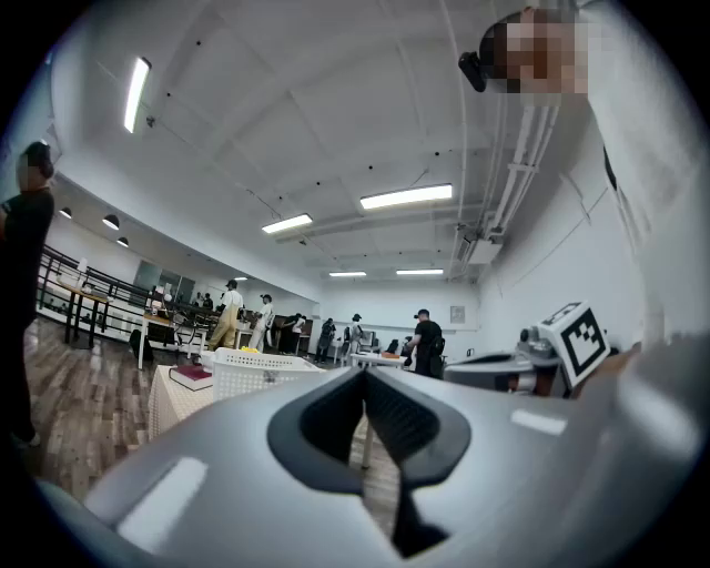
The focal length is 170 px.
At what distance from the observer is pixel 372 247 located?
437.2cm

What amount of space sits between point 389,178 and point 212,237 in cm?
375.6

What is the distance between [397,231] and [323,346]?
378.9 centimetres

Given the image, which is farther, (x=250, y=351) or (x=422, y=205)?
(x=422, y=205)

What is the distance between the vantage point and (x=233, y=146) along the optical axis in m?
1.93

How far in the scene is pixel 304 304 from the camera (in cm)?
562.8

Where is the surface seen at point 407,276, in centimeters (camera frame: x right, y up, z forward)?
(157.1, 20.4, 513.9)

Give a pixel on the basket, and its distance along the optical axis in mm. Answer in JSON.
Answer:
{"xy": [261, 373], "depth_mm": 408}

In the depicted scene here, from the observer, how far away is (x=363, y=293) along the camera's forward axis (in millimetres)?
5582

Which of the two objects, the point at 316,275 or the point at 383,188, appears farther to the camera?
the point at 316,275

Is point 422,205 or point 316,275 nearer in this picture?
point 422,205

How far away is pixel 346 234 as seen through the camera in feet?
12.98

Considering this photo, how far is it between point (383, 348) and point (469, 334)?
2.66 meters

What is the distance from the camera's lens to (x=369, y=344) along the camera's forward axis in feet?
13.98

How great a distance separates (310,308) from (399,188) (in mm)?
4512

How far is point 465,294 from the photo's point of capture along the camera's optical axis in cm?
463.3

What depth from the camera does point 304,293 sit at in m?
5.41

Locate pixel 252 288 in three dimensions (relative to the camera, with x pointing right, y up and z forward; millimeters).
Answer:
(-4233, -232, 6087)
